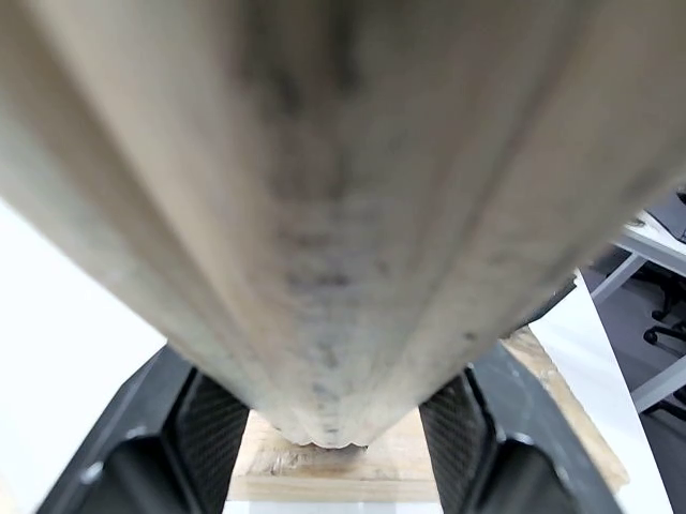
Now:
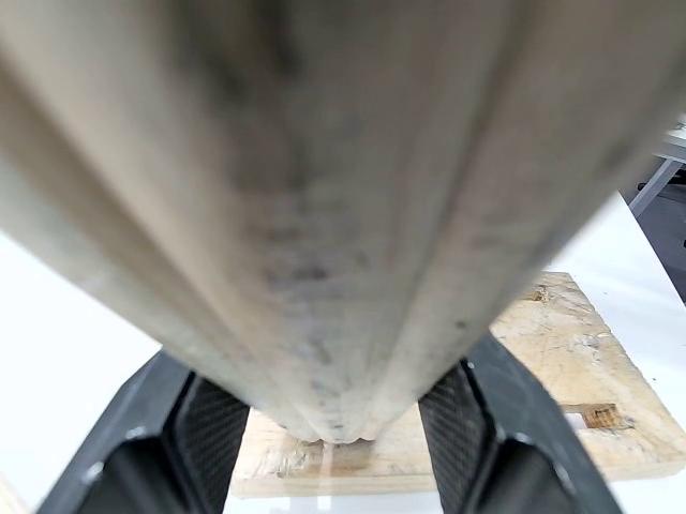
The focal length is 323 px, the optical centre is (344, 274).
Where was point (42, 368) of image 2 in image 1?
[27, 344]
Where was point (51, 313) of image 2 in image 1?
[45, 297]
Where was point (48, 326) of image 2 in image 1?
[40, 308]
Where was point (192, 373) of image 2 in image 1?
on the gripper
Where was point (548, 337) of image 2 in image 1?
hidden
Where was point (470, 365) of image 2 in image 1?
on the gripper
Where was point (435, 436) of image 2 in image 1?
on the gripper
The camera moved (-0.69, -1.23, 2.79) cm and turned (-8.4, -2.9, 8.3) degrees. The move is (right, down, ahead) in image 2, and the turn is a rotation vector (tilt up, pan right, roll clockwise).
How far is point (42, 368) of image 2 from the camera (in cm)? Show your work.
Same point in image 1: (27, 344)
Lens distortion: small
Without the rotation = (27, 344) rotated by (8.4, 2.9, -8.3) degrees = (75, 334)
Parallax in y = 334 - 368 = -34 px
Pixels from centre = 334 - 274 = 60 px
Depth = (focal length × move down - pixels from centre × move ahead) / parallax = (323 × (-1.23) - 60 × 2.79) / (-34) = (-397.29 - 167.4) / (-34) = -564.69 / (-34) = 16.6 cm
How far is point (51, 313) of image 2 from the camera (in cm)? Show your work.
Same point in image 1: (45, 297)
Lens distortion: small
Without the rotation = (45, 297) rotated by (8.4, 2.9, -8.3) degrees = (79, 289)
Parallax in x = 79 - 51 = 28 px
Pixels from centre = 79 - 344 = -265 px
Depth = (focal length × move right - pixels from centre × move ahead) / parallax = (323 × (-0.69) - (-265) × 2.79) / 28 = (-222.87 - (-739.35)) / 28 = 516.48 / 28 = 18.4 cm
